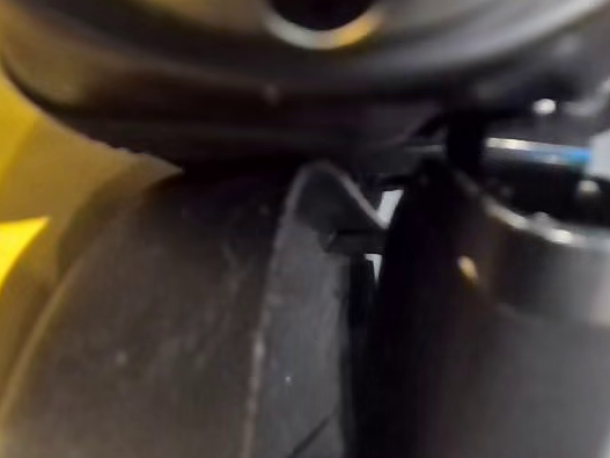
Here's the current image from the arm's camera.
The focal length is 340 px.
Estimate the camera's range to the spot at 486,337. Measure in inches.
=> Roughly 1.9 inches.
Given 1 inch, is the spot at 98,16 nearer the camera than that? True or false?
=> false
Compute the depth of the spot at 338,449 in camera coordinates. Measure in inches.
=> Close to 2.9 inches.
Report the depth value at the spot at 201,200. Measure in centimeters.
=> Looks like 6.7 centimeters.
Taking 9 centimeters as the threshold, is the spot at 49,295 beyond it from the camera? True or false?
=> false
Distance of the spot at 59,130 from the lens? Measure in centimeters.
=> That's 6.9 centimeters.
